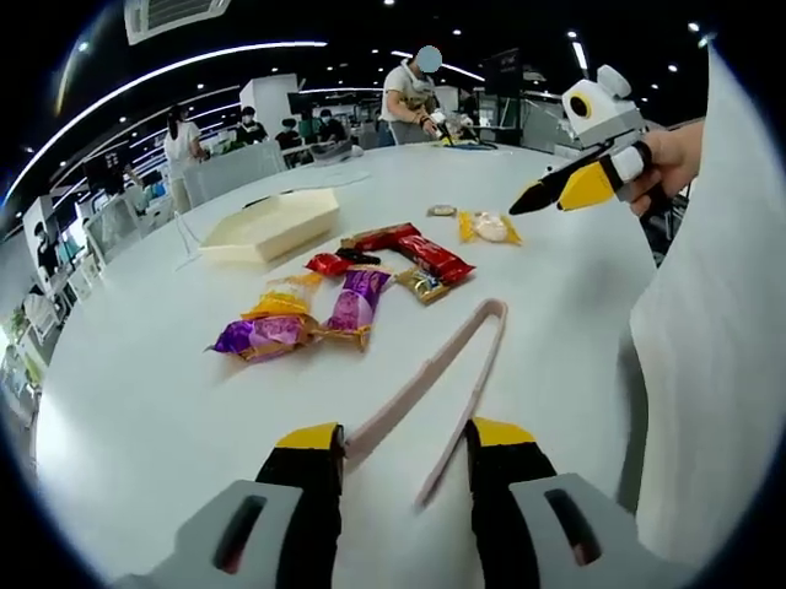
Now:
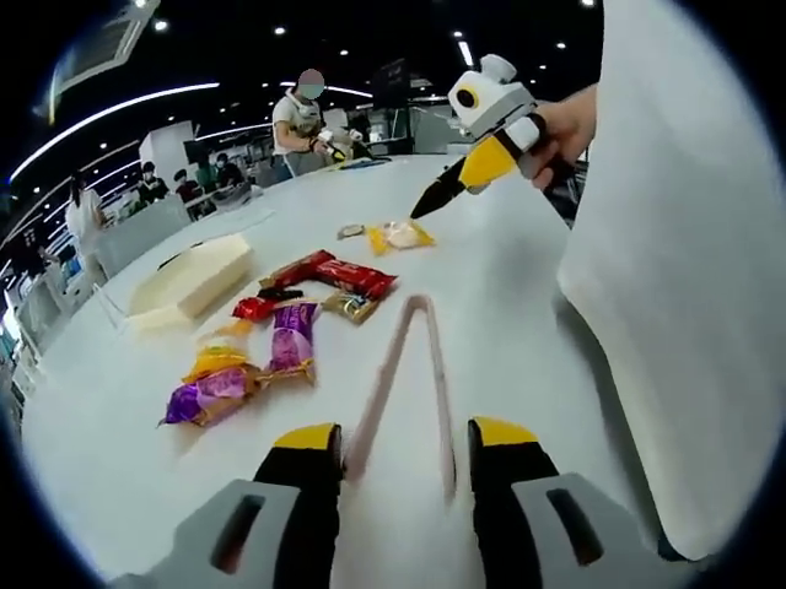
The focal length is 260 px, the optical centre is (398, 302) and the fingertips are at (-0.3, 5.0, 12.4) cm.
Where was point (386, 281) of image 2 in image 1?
[463, 269]
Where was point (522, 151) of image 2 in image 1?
[623, 182]
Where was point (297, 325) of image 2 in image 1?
[365, 291]
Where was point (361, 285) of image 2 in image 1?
[438, 267]
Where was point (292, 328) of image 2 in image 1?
[360, 292]
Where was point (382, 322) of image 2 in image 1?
[448, 309]
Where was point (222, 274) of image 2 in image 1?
[306, 225]
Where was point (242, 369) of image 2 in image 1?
[300, 319]
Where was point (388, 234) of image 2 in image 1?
[477, 223]
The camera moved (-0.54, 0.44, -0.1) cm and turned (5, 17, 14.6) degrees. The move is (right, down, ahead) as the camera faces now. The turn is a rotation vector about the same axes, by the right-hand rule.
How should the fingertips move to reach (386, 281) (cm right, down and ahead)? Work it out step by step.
Same point in image 1: (463, 269)
Lens distortion: small
Without the rotation = (463, 269) rotated by (-5, -17, -14.6) degrees = (378, 287)
Disparity in x = 378 - 386 = -8 px, too small to triangulate
Depth ≈ 22.9 cm
Right of the camera = (x - centre x) × depth / focal length = (386 - 398) × 22.9 / 260 = -1.1 cm
Down from the camera = (y - centre y) × depth / focal length = (281 - 302) × 22.9 / 260 = -1.8 cm
Offset = (right, down, depth) - fingertips = (-1.1, -1.8, 22.9) - (-0.3, 5.0, 12.4) = (-0.8, -6.8, 10.5) cm
Between the fingers? no
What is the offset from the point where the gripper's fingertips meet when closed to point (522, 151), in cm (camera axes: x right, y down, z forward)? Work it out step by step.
Same point in image 1: (623, 182)
Lens distortion: too large to triangulate
Depth ≈ 15.9 cm
Right of the camera ≈ 9.6 cm
Down from the camera ≈ -11.7 cm
Offset = (right, down, depth) - fingertips = (9.6, -11.7, 15.9) - (-0.3, 5.0, 12.4) = (9.9, -16.7, 3.5) cm
Between the fingers? no
